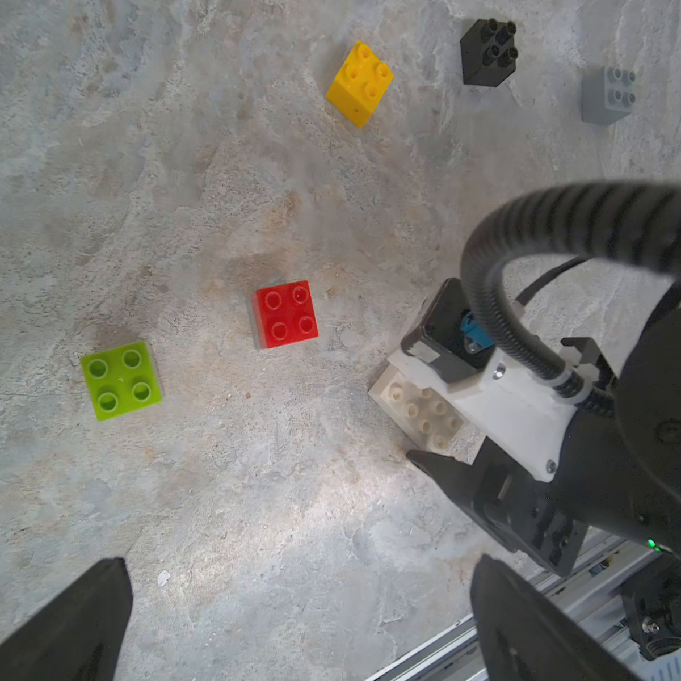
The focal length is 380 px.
the yellow brick at pixel (365, 76) measured width - 3.1 centimetres.
